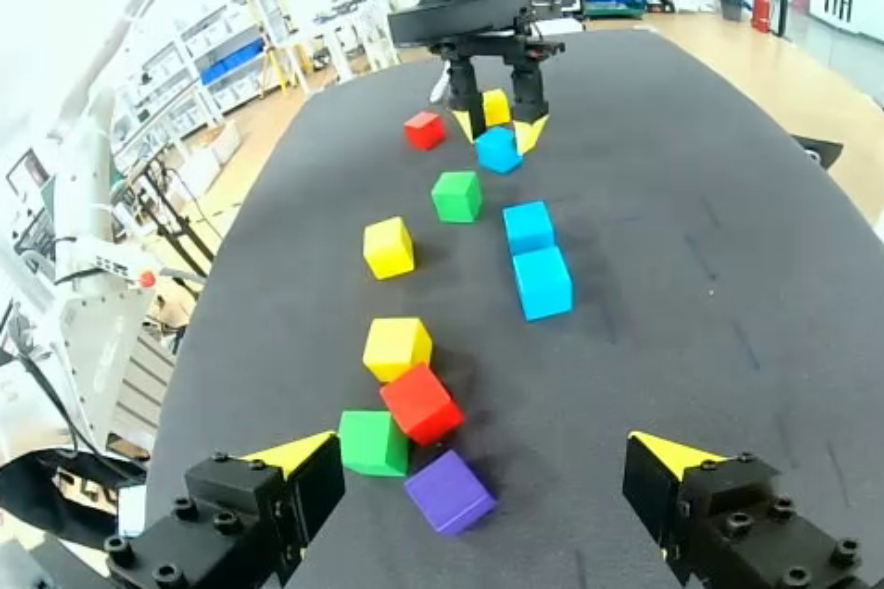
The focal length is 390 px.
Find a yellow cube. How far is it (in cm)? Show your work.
Location: (388, 250)
Endpoints: (379, 222), (396, 275)
Apparent size = sqrt((396 - 379)^2 + (275 - 222)^2) = 56 px
Actual size: about 4.2 cm
Depth = focal length * actual size / apparent size = 390 * 4.2 / 56 = 29.2 cm
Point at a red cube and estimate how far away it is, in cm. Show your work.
Location: (417, 399)
Endpoints: (400, 376), (442, 435)
Apparent size = sqrt((442 - 400)^2 + (435 - 376)^2) = 72 px
Actual size: about 3.9 cm
Depth = focal length * actual size / apparent size = 390 * 3.9 / 72 = 21.1 cm
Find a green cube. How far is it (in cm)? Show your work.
Location: (458, 189)
Endpoints: (432, 196), (480, 196)
Apparent size = 480 - 432 = 48 px
Actual size: about 3.8 cm
Depth = focal length * actual size / apparent size = 390 * 3.8 / 48 = 30.9 cm
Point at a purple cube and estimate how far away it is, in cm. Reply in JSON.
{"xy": [445, 489], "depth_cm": 16.4}
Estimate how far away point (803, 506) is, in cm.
14.3
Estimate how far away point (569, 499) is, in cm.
17.9
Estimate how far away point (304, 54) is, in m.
3.10
